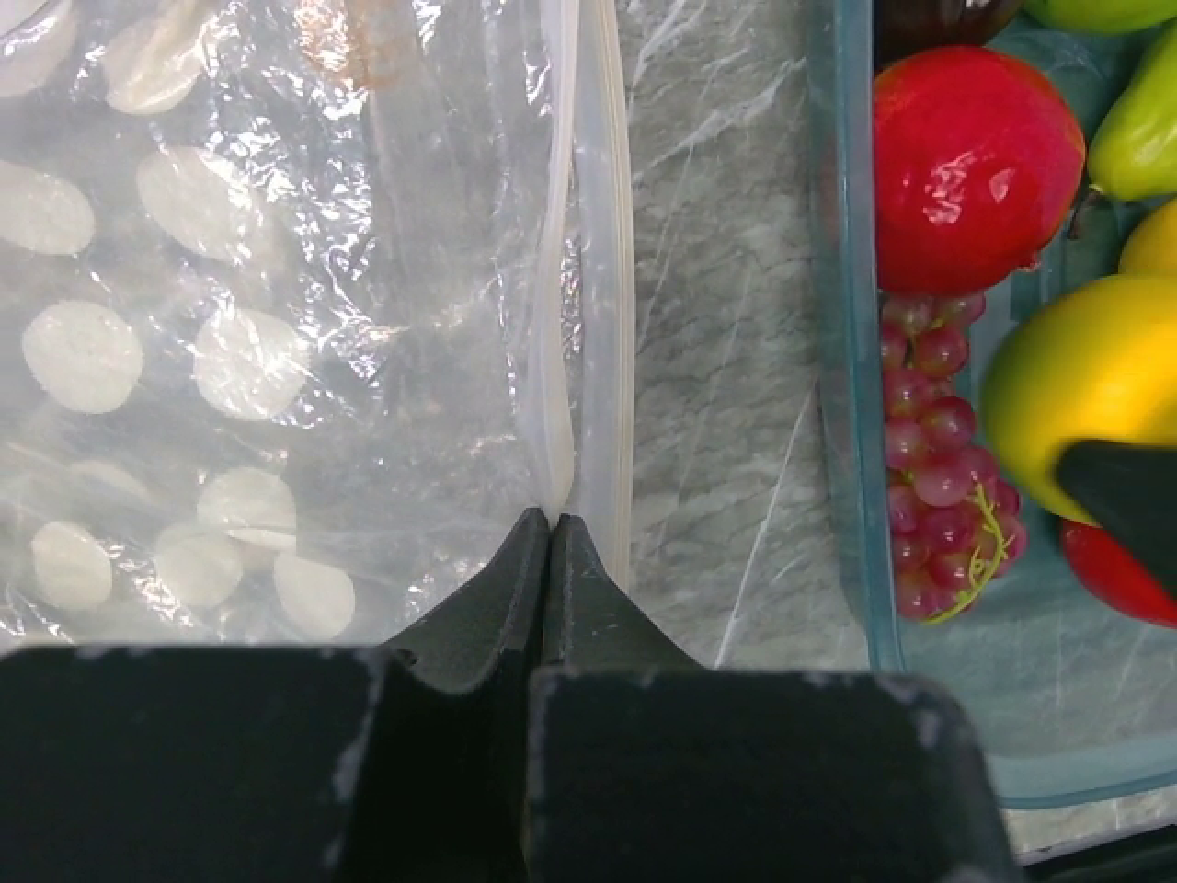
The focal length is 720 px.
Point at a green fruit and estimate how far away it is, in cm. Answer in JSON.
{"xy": [1133, 148], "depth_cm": 26.0}
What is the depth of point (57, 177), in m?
0.210
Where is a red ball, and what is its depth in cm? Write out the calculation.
Location: (979, 142)
Opposite edges: (979, 48), (979, 289)
Apparent size = 289 - 48 = 241 px
Real size ≈ 7.0 cm
Depth = focal length * real size / apparent size = 720 * 7.0 / 241 = 20.9 cm
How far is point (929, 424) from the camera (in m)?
0.249
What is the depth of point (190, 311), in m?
0.224
